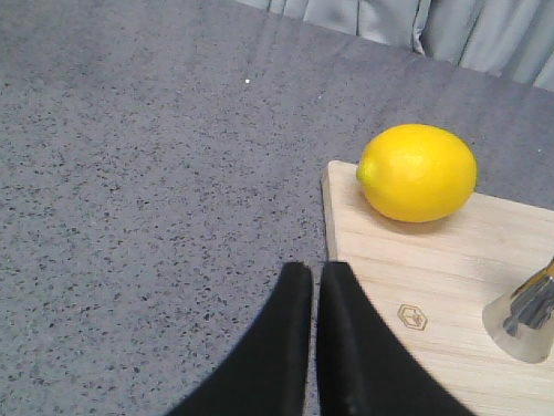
Operator: Shift needed to aim at the stamped logo seen at (411,316), excluding any forward motion? Give it in inches. Digits only. Use signs: + is right and down.
Robot: (2.2, 4.9)
Operator: The yellow lemon seen at (417,173): left or right of the hand?
Robot: right
Operator: How far in front of the end effector tip, along its axis, is the yellow lemon seen at (417,173)? Give it in inches. Digits only.
Robot: 8.3
Operator: How far must the jaws travel forward to reach the level of the stamped logo seen at (411,316)? Give it in inches. Digits only.
Robot: 6.1
